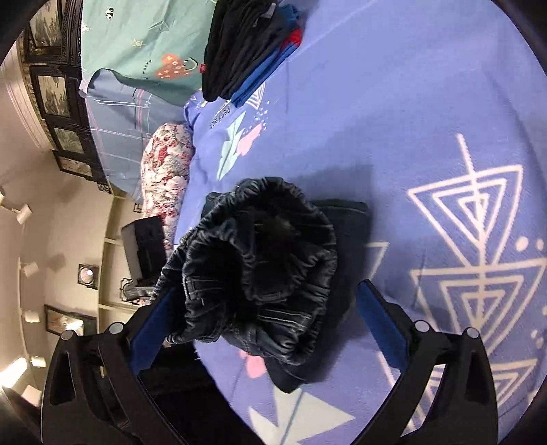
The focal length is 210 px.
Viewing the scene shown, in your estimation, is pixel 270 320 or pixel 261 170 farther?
pixel 261 170

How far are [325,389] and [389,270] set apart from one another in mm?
101

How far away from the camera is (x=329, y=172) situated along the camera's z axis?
18.7 cm

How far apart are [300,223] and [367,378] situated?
114mm

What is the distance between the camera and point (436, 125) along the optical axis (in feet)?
0.332

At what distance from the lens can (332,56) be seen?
200 mm

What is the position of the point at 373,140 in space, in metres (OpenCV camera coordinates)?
(0.084, -0.068, 0.149)

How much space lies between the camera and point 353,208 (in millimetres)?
150

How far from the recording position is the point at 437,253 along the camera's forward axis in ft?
0.304

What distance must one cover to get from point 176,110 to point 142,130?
1.099 feet

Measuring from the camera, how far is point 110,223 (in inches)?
80.64

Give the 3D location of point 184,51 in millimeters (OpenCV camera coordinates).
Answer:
(-286, -569, 478)

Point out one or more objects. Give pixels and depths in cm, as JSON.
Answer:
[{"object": "floral pillow", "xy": [168, 164], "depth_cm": 74.4}]

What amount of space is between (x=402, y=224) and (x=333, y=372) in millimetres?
116

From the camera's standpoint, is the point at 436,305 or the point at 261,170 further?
the point at 261,170

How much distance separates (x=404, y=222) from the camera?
117mm

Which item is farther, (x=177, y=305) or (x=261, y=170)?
(x=261, y=170)

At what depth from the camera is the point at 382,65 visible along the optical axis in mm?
141
